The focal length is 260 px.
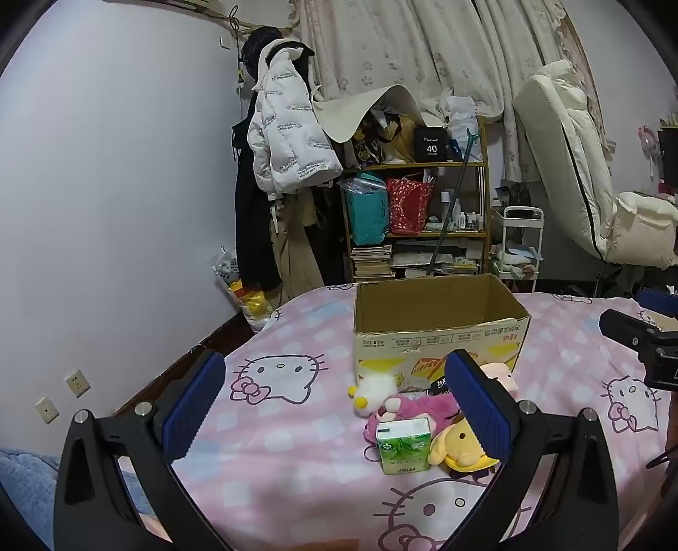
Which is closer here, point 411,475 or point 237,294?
point 411,475

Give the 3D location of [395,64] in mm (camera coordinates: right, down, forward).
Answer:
(335, -1191, 1084)

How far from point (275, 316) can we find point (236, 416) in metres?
0.44

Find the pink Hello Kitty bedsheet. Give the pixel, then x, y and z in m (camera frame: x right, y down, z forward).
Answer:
(276, 424), at (-0.082, 0.204, 0.312)

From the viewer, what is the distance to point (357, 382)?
33.9cm

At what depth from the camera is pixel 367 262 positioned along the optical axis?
126.2cm

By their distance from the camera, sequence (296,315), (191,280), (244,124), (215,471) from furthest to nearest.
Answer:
(191,280)
(244,124)
(296,315)
(215,471)

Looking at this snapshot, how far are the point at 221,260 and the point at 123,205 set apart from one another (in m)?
0.55

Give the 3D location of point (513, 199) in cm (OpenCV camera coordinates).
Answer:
(71.5, -30.6, 83.9)

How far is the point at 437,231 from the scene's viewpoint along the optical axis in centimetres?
114.0

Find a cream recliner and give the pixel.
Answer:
(593, 182)

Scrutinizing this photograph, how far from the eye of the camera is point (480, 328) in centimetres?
28.2

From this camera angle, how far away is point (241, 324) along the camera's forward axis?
138.8 cm

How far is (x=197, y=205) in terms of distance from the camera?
1092mm

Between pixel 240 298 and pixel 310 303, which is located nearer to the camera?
pixel 310 303

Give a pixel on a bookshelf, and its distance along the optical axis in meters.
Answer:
[417, 167], 1.060 meters

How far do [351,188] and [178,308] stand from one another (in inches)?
37.62

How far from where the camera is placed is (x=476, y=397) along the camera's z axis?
0.246 feet

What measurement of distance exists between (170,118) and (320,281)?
1115 millimetres

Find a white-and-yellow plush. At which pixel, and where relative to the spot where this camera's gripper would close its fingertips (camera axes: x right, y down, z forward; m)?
(375, 390), offset (0.050, 0.107, 0.170)

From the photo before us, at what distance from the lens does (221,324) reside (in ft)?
4.19

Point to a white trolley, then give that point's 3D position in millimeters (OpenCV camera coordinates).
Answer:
(519, 242), at (920, -169, 1064)

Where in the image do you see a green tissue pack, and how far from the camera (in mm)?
(405, 445), 210 mm
